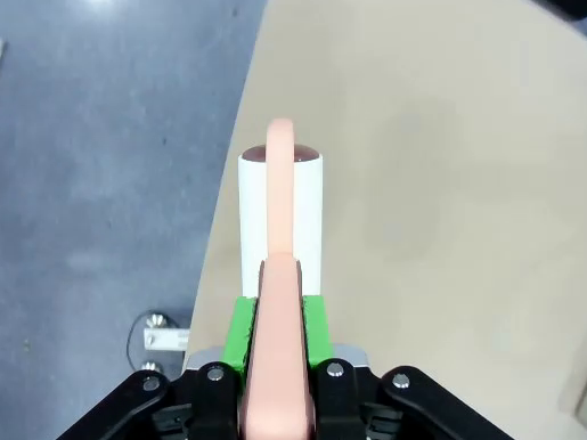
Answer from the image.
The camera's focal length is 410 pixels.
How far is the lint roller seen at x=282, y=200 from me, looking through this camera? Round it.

7 inches

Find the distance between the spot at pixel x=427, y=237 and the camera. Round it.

15 inches

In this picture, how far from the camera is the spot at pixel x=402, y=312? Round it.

15 inches

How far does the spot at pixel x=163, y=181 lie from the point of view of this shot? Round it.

46 inches

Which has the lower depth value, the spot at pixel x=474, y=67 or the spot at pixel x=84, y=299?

the spot at pixel x=474, y=67

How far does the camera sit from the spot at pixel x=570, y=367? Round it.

17 inches

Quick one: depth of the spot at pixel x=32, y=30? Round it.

41 inches

